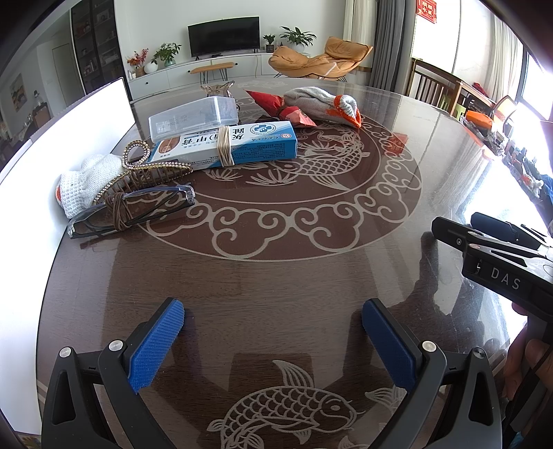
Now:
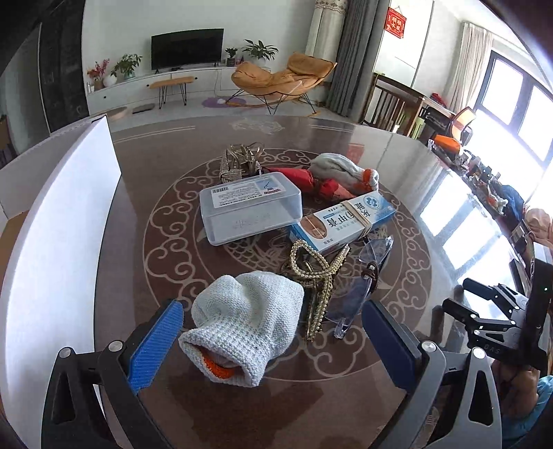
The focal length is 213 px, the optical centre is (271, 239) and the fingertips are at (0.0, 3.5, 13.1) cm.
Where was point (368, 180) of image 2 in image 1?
[338, 103]
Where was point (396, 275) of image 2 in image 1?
[361, 182]
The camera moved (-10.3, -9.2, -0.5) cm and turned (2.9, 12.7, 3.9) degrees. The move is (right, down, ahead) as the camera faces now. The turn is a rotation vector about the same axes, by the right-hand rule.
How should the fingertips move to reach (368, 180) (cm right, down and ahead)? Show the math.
In image 1: (338, 103)
Lens distortion: large, but it mostly cancels out here
Corrected for the turn = (338, 103) rotated by (-2.9, -12.7, -3.9) degrees = (279, 120)
Shift in x = 279 - 368 = -89 px
Pixels from centre = 279 - 271 = 8 px
Depth = (focal length × move right - pixels from centre × move ahead) / shift = (213 × (-10.3) - 8 × (-0.5)) / (-89) = (-2193.9 - (-4)) / (-89) = -2189.9 / (-89) = 24.6 cm
Right of the camera ≈ 12.4 cm
Down from the camera ≈ -7.7 cm
From the fingertips = (right, down, depth) - fingertips = (12.4, -7.7, 24.6) - (0.0, 3.5, 13.1) = (12.4, -11.2, 11.5) cm
If I closed now, would that point be between the fingertips? no
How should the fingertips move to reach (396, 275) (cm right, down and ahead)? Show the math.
In image 1: (361, 182)
Lens distortion: too large to triangulate
Depth by eye ≈ 21.3 cm
Right of the camera ≈ 14.5 cm
Down from the camera ≈ 4.1 cm
From the fingertips = (right, down, depth) - fingertips = (14.5, 4.1, 21.3) - (0.0, 3.5, 13.1) = (14.5, 0.6, 8.2) cm
If I closed now, would that point be between the fingertips? no
